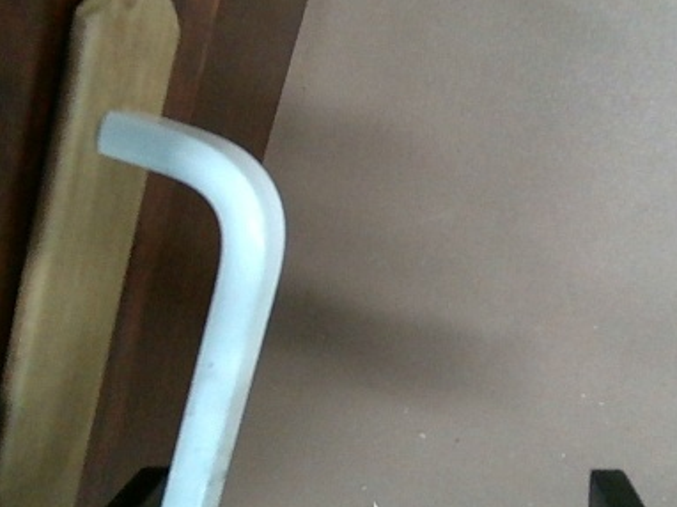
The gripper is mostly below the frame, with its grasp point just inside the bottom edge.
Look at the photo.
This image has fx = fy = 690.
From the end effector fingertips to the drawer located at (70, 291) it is 3.4 in.
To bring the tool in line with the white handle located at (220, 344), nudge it left.
